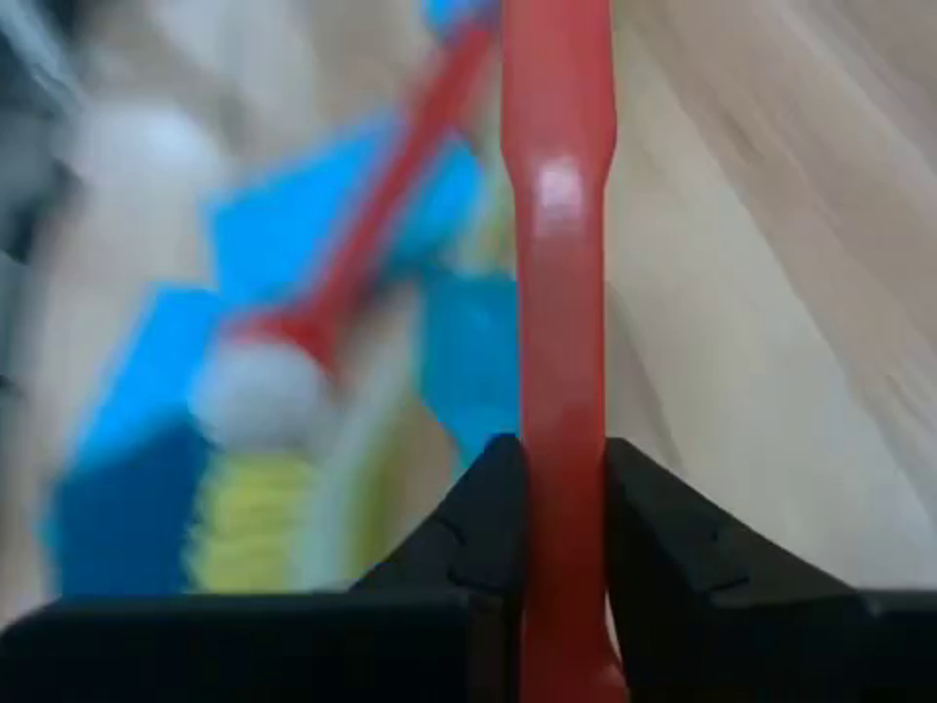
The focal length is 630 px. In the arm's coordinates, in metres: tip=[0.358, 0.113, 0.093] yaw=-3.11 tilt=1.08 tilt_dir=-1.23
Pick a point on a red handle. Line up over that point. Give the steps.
Red handle: at (559, 30)
Going straight down, the gripper lands at: (558, 464)
Offset right in the image ≈ 0.024 m
Offset up in the image ≈ 0.049 m
Image right, in the arm's axes = (cos(yaw), sin(yaw)) = (cos(-3.11), sin(-3.11)) = (-1.000, -0.032)
Image up, in the arm's axes = (-sin(yaw), cos(yaw)) = (0.032, -1.000)
Move = offset right × image right + offset up × image up = 0.024 × (-1.000, -0.032) + 0.049 × (0.032, -1.000) = (-0.022, -0.050) m
Goal = tip + move = (0.358, 0.113) + (-0.022, -0.050) = (0.336, 0.063) m
Distance to move = √((-0.022)² + (-0.050)²) = 0.055 m
Lined up before moving (within 0.02 m)? 0.055 ≥ 0.02, so no
